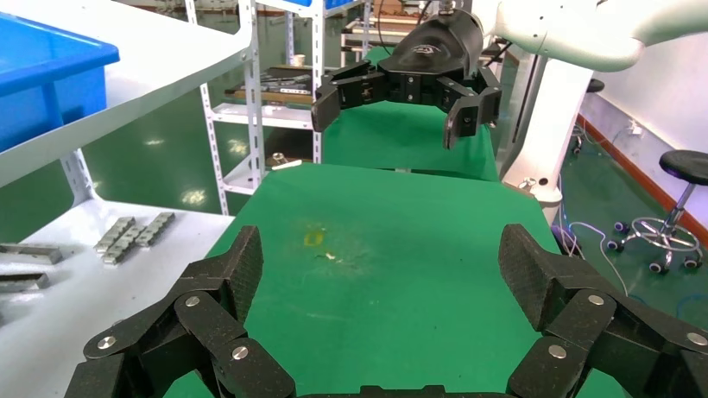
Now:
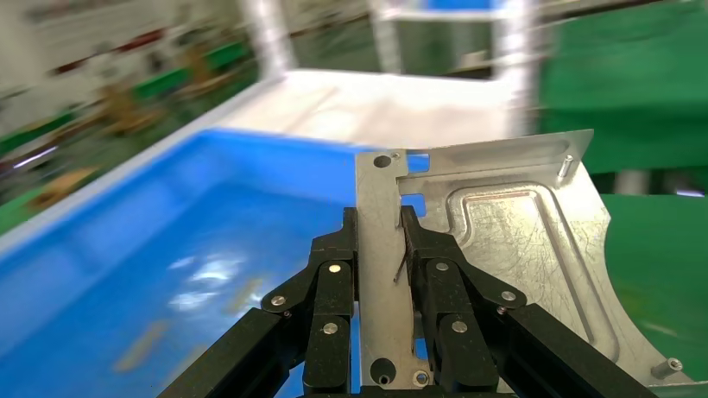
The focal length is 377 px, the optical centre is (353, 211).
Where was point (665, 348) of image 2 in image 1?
[326, 270]
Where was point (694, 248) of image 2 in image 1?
[380, 204]
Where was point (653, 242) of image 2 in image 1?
[354, 199]
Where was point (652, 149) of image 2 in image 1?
[407, 152]
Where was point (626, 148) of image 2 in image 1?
[389, 148]
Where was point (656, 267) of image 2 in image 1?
[348, 216]
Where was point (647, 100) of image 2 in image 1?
[402, 109]
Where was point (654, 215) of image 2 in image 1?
[365, 182]
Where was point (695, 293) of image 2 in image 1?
[365, 233]
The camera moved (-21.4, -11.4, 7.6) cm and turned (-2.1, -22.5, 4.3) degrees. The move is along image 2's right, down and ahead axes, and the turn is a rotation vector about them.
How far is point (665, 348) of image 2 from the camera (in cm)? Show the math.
In image 1: (326, 270)
Lens distortion: small
Without the rotation = (326, 270) rotated by (2.1, 22.5, -4.3) degrees = (482, 255)
Parallax in x = 482 - 665 = -183 px
Pixels from centre = 482 - 353 = 129 px
Depth = (focal length * move right - pixels from centre * move ahead) / parallax = (377 * (-21.4) - 129 * 7.6) / (-183) = (-8067.8 - 980.4) / (-183) = -9048.2 / (-183) = 49.4 cm
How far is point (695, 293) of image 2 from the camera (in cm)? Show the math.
In image 1: (365, 233)
Lens distortion: small
Without the rotation = (365, 233) rotated by (2.1, 22.5, -4.3) degrees = (524, 213)
Parallax in x = 524 - 695 = -171 px
Pixels from centre = 524 - 353 = 171 px
Depth = (focal length * move right - pixels from centre * move ahead) / parallax = (377 * (-21.4) - 171 * 7.6) / (-171) = (-8067.8 - 1299.6) / (-171) = -9367.4 / (-171) = 54.8 cm
